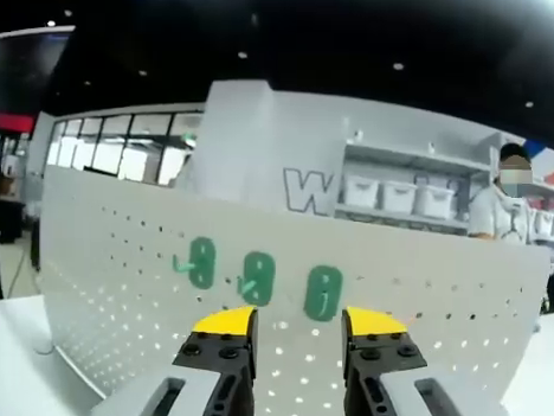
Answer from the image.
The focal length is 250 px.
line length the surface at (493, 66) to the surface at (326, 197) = 2281 mm
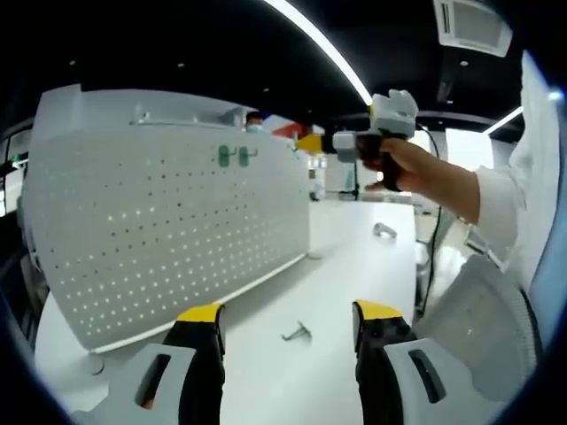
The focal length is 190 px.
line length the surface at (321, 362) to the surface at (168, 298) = 286 mm
